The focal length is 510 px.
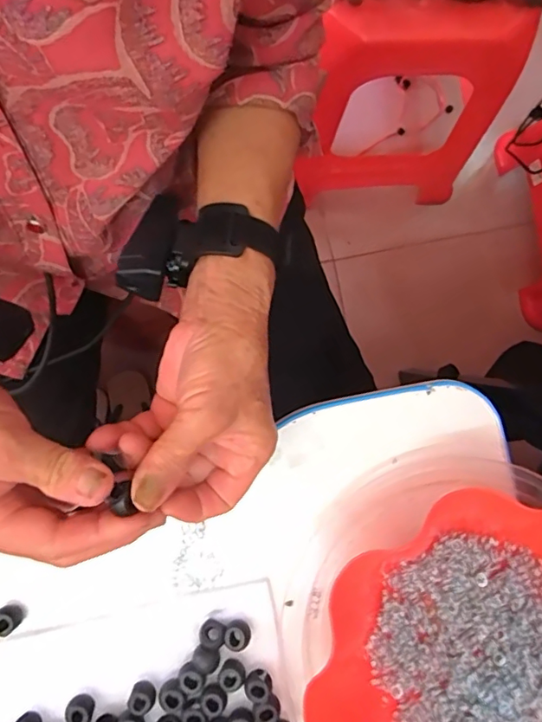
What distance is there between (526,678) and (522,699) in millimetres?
13

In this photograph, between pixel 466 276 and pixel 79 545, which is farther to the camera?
pixel 466 276

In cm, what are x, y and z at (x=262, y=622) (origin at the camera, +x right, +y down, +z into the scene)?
(-0.5, 17.2, 35.7)

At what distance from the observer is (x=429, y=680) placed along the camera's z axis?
34.9 centimetres

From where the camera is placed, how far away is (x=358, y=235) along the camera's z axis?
100.8 cm

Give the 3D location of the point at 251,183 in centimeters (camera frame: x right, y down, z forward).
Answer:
(-1.2, -11.2, 31.4)

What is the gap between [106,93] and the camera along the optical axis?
24.1cm

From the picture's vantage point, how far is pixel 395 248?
3.360 ft

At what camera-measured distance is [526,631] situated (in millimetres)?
341

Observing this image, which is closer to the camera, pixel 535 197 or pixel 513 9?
pixel 513 9

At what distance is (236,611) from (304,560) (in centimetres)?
5.6

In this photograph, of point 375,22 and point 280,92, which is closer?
point 280,92

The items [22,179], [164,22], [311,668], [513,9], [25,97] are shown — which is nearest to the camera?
[164,22]

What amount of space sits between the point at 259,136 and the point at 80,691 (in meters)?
0.38

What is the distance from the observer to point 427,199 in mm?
1000

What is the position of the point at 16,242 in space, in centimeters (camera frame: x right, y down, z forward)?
(-17.1, -8.2, 34.8)

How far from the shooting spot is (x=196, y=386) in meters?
0.28

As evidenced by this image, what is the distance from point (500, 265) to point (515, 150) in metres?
0.22

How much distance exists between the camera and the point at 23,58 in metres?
0.22

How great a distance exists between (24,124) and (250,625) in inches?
13.26

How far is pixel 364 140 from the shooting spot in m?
1.04

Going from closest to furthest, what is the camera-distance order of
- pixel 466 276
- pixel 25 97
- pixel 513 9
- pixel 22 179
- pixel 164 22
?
pixel 164 22, pixel 25 97, pixel 22 179, pixel 513 9, pixel 466 276

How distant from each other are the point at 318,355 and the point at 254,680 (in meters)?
0.32
